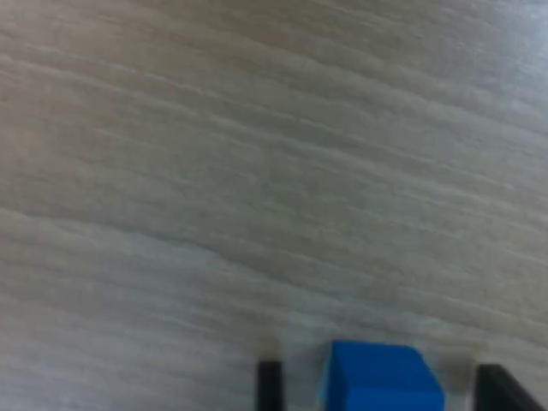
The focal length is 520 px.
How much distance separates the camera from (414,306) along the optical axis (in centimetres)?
15.6

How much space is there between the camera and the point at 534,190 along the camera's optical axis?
5.88 inches

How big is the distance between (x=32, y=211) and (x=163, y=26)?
0.062m

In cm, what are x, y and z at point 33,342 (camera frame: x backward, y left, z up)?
(-15.6, 7.0, -4.0)

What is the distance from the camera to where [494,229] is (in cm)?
15.2

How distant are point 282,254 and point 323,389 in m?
0.043

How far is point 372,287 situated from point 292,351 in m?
0.031

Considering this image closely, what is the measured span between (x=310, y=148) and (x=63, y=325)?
8.8 cm

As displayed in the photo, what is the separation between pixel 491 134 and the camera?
0.145 meters

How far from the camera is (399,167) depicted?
147 mm

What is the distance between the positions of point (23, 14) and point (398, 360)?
13.7 cm

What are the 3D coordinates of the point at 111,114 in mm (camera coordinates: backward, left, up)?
(-141, 43, 25)

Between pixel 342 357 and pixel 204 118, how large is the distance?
7.7cm

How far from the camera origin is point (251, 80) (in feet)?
0.460

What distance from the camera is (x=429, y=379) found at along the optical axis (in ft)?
0.458

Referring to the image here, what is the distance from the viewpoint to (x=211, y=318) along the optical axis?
0.510 ft

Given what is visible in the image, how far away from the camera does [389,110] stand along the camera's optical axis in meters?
0.143

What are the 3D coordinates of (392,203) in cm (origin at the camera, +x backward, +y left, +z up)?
(-14.9, -3.4, 0.1)
